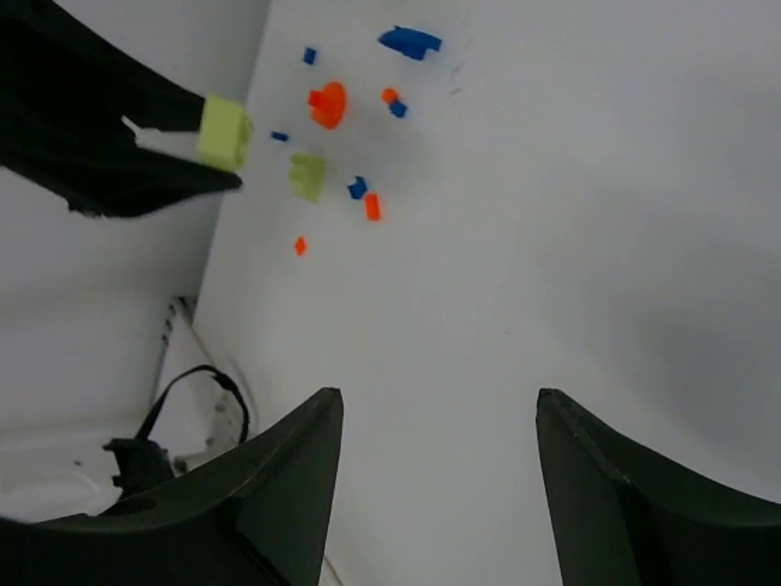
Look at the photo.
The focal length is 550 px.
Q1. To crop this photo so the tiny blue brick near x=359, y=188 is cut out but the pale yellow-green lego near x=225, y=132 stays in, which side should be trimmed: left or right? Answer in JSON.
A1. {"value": "right"}

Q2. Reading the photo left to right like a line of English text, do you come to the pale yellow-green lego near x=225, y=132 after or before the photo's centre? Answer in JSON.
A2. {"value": "before"}

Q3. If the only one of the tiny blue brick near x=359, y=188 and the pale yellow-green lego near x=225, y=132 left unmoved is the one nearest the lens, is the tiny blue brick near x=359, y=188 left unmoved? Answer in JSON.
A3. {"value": "no"}

